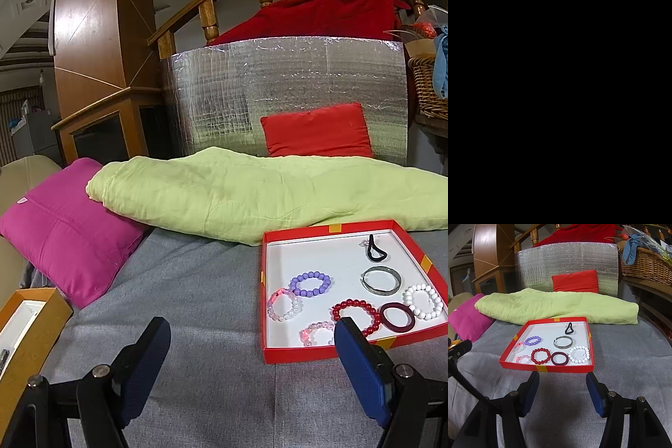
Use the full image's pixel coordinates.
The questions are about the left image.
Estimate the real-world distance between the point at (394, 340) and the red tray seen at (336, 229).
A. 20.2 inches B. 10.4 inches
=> B. 10.4 inches
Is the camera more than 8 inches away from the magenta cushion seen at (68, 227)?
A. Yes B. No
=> A. Yes
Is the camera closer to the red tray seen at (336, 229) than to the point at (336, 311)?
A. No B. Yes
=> A. No
